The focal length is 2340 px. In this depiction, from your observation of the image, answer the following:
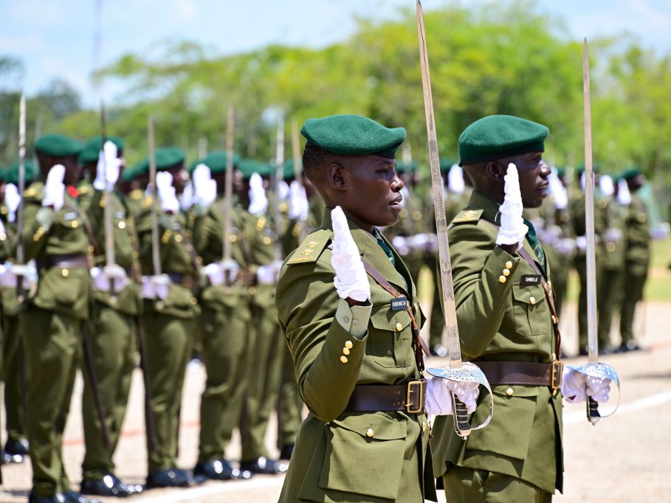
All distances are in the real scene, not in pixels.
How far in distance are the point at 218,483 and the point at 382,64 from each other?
160 ft

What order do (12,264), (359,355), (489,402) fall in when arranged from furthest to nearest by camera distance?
(12,264) > (489,402) > (359,355)

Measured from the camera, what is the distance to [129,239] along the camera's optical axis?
17145mm

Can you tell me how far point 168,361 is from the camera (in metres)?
16.6

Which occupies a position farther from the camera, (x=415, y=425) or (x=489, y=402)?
(x=489, y=402)

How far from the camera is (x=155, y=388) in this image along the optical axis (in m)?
16.6

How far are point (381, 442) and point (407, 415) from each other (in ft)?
0.77

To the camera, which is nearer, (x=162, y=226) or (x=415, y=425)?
(x=415, y=425)

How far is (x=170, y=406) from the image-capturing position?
54.8ft

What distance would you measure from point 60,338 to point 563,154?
55.7 meters

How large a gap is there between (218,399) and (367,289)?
10.4 m

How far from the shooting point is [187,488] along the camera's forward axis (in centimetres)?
1632

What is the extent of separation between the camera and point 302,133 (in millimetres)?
8055

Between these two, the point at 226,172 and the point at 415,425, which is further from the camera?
the point at 226,172

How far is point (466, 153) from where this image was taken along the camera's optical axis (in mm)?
9944

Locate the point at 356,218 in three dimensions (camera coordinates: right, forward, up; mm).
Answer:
(71, 7754, 109)

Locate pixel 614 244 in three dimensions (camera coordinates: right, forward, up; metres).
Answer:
(3.97, 33.24, 0.10)

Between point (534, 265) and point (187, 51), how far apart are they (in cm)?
7004

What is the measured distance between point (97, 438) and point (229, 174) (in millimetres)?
2420

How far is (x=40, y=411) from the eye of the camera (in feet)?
49.4

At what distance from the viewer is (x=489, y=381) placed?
31.0 feet

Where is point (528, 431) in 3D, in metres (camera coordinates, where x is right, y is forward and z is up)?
(0.76, 9.22, -0.71)

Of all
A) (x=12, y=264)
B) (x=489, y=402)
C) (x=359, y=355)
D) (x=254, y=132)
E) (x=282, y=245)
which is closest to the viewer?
(x=359, y=355)
